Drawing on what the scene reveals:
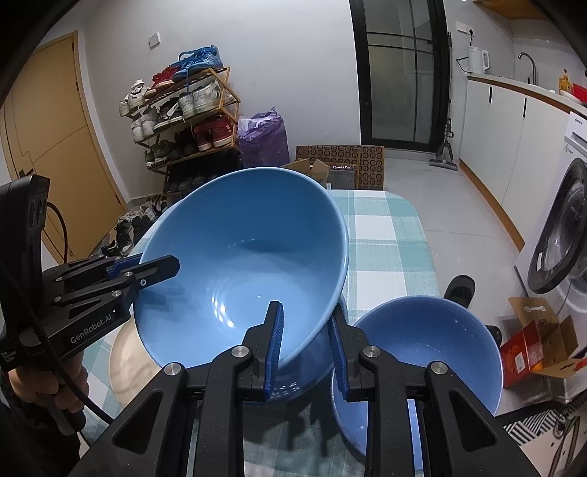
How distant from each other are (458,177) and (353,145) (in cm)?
104.6

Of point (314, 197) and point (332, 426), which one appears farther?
point (332, 426)

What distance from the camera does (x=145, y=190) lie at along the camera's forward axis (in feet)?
5.41

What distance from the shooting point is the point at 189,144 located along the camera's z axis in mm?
1034

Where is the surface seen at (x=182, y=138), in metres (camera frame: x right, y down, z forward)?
(-0.720, -0.678, 1.060)

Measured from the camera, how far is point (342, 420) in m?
0.14

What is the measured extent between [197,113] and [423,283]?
3.768ft

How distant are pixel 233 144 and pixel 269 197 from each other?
1.03 metres

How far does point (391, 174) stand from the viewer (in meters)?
1.51

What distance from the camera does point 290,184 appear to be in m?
0.17

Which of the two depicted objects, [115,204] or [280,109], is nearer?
[280,109]

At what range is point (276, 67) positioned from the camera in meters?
0.87

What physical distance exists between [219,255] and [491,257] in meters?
1.23

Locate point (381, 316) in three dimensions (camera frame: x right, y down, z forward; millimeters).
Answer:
(76, 62, 209)

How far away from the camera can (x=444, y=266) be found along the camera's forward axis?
0.88 m

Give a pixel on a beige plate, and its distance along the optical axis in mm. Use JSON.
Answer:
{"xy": [128, 363], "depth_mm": 244}

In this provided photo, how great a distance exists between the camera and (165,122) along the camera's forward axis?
0.86m

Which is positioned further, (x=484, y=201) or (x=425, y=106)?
(x=425, y=106)
